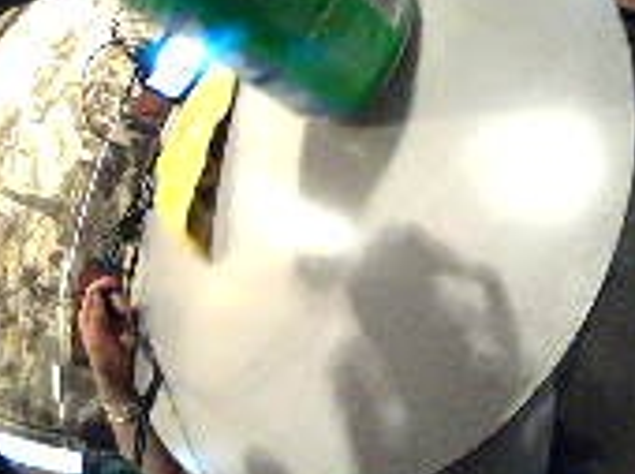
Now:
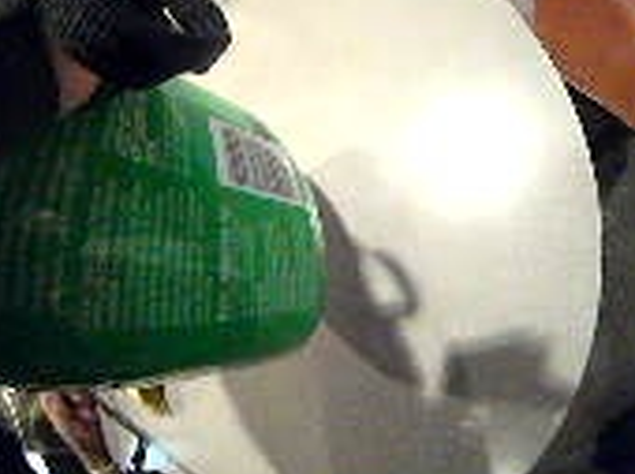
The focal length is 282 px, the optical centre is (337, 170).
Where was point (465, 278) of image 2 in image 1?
out of view
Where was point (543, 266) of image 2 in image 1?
out of view
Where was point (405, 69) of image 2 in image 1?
out of view
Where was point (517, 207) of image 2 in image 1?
out of view
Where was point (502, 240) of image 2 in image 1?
out of view
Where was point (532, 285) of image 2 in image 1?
out of view
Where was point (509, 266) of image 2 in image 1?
out of view
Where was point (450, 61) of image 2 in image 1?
out of view
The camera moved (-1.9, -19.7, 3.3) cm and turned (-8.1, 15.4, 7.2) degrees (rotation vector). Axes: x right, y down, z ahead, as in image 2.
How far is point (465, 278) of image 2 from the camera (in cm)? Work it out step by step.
Match in image 1: out of view, so can't triangulate
Estimated depth ~ 11.5 cm
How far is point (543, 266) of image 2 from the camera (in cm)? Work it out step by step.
Match in image 1: out of view, so can't triangulate
Estimated depth ~ 10.1 cm
